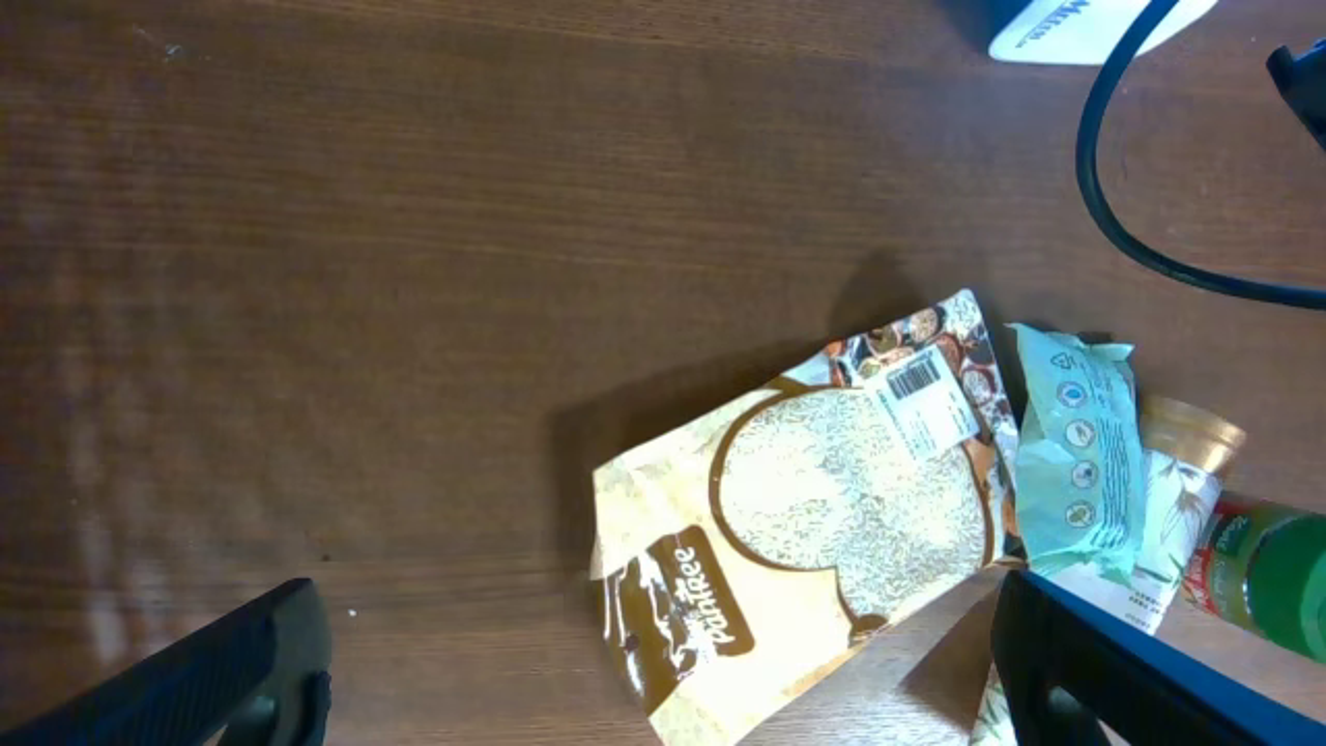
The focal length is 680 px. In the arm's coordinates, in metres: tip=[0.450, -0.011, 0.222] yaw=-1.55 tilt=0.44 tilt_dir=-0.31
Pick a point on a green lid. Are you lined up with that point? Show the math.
Green lid: at (1287, 572)
Spot straight below the gripper: (589, 426)
Offset right in the image ~ 0.311 m
Offset up in the image ~ -0.061 m
Image right, in the arm's axes = (cos(yaw), sin(yaw)) = (cos(-1.55), sin(-1.55)) = (0.021, -1.000)
Image up, in the arm's axes = (-sin(yaw), cos(yaw)) = (1.000, 0.021)
Move = offset right * image right + offset up * image up = 0.311 * (0.021, -1.000) + (-0.061) * (1.000, 0.021) = (-0.054, -0.312) m
Target = tip + move = (0.450, -0.011) + (-0.054, -0.312) = (0.396, -0.323) m
Distance to move = sqrt((-0.054)**2 + (-0.312)**2) = 0.317 m
Lined up (within 0.02 m)? 0.317 >= 0.02, so no
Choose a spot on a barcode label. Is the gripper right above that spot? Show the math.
Barcode label: at (918, 374)
Spot straight below the gripper: (589, 426)
Offset right in the image ~ 0.161 m
Offset up in the image ~ 0.026 m
Image right, in the arm's axes = (cos(yaw), sin(yaw)) = (cos(-1.55), sin(-1.55)) = (0.021, -1.000)
Image up, in the arm's axes = (-sin(yaw), cos(yaw)) = (1.000, 0.021)
Move = offset right * image right + offset up * image up = 0.161 * (0.021, -1.000) + 0.026 * (1.000, 0.021) = (0.029, -0.160) m
Target = tip + move = (0.450, -0.011) + (0.029, -0.160) = (0.479, -0.171) m
Distance to move = sqrt(0.029**2 + (-0.160)**2) = 0.163 m
Lined up (within 0.02 m)? 0.163 >= 0.02, so no
